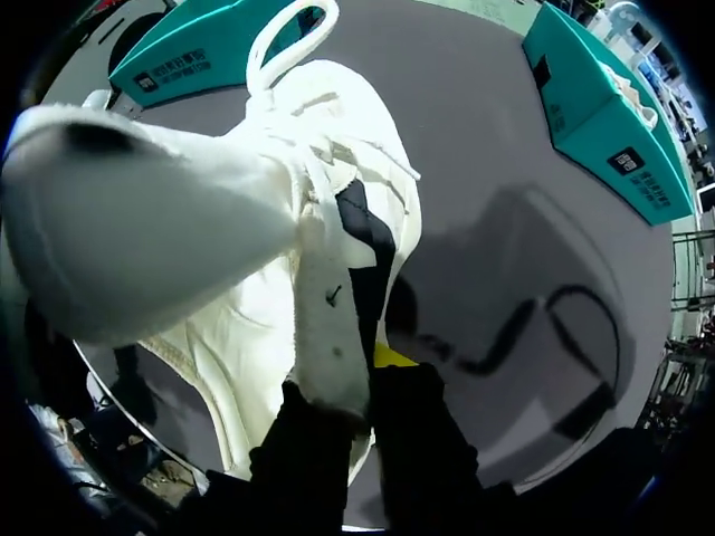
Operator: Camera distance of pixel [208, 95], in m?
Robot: 0.249 m
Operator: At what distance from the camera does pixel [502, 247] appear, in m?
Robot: 0.206 m
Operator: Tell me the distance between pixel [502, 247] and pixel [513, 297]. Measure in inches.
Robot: 2.1 in
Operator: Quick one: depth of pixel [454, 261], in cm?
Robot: 20.8 cm
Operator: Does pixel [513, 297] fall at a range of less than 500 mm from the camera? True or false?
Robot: True
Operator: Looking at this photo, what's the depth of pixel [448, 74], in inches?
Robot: 9.1 in
